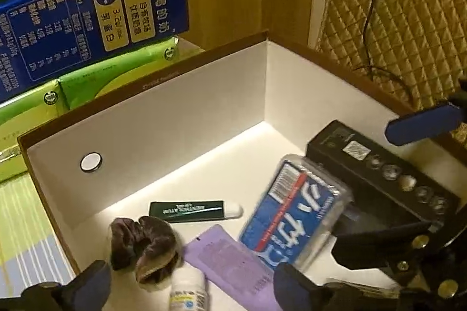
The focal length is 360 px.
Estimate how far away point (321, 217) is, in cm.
23.3
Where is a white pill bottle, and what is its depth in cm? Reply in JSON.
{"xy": [188, 301], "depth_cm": 24.2}
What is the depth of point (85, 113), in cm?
25.6
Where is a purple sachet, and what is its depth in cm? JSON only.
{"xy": [228, 262], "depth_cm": 27.2}
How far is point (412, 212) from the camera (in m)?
0.209
